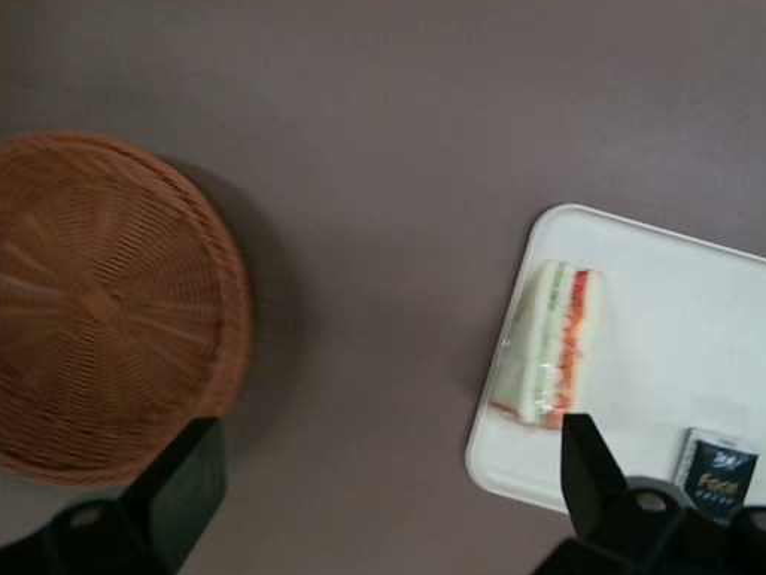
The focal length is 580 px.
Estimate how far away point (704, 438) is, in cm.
50.0
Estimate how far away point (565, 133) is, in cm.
49.2
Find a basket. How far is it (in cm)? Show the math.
Pixel: (121, 301)
Endpoints: (119, 140), (119, 483)
Size in pixels = 483 - 140 = 343 px
Real size ≈ 28.0 cm
Depth = focal length * real size / size in pixels = 580 * 28.0 / 343 = 47.3 cm
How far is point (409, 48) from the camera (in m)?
0.491
